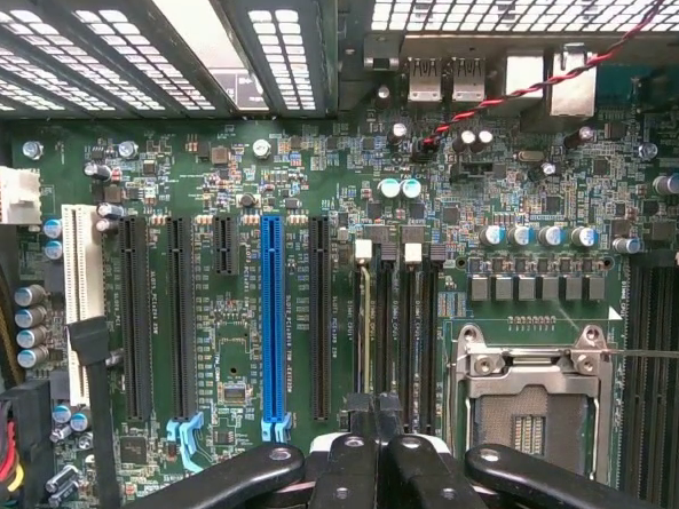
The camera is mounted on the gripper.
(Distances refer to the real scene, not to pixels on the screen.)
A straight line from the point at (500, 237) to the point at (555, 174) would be 4.0 centimeters long.
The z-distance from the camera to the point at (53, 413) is 19.8 centimeters.
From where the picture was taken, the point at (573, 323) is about 20.3 centimeters away.
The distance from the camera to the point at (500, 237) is 19.4 centimeters.
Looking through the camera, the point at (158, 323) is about 20.4 centimeters away.
